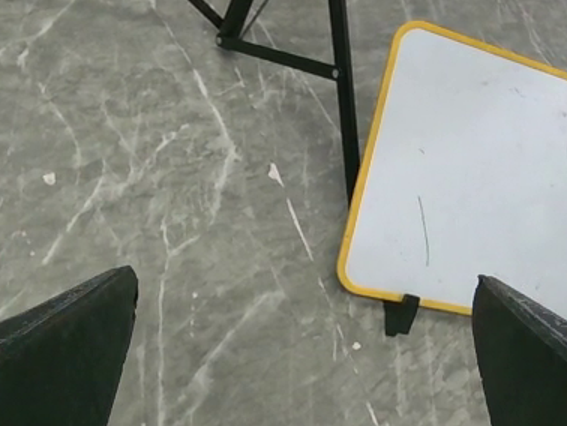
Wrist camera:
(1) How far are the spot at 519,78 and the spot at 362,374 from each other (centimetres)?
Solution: approx 26.4 cm
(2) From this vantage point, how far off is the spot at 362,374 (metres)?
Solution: I'd say 0.436 m.
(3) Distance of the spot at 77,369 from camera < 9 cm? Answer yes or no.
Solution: No.
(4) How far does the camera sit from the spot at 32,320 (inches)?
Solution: Depth: 4.3 in.
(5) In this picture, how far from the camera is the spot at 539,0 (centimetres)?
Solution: Close to 84.7 cm.
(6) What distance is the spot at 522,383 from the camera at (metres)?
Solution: About 0.107 m.
